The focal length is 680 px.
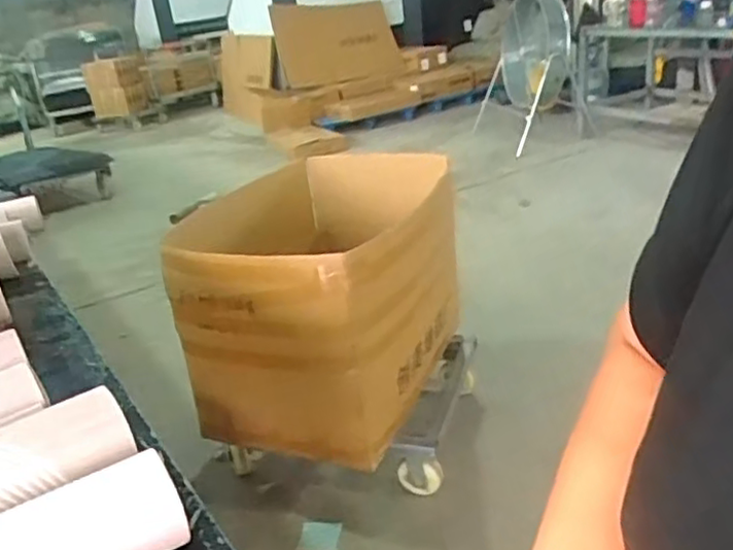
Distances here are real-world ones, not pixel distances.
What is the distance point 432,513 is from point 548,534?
70.64 inches

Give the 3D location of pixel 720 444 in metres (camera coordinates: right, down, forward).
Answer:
(0.122, 0.059, 0.236)

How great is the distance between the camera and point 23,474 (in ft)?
1.97

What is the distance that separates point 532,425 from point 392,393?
2.380 feet

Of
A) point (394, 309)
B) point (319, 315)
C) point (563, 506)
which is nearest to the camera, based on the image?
point (563, 506)

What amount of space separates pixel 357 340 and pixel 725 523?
1.38 metres

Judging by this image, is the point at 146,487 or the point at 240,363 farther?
the point at 240,363

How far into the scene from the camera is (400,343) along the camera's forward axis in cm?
175.8

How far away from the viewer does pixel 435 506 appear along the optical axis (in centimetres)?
204.6

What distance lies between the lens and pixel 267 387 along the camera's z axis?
5.531ft

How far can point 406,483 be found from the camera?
6.186 ft

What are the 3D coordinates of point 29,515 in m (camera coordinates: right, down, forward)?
(-0.284, 0.203, 0.555)

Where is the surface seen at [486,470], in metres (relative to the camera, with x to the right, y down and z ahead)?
(0.388, 0.633, 2.189)

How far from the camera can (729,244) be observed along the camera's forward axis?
25.1cm

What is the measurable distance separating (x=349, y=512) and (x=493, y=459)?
0.55 meters

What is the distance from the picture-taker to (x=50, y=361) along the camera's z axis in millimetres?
988

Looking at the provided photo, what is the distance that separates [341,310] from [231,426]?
559mm

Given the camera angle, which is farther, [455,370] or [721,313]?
[455,370]

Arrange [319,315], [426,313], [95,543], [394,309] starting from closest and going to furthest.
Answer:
[95,543]
[319,315]
[394,309]
[426,313]

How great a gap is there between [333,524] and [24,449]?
53.77 inches

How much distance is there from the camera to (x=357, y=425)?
1750 mm

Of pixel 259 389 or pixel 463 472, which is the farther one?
pixel 463 472

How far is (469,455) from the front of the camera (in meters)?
2.18
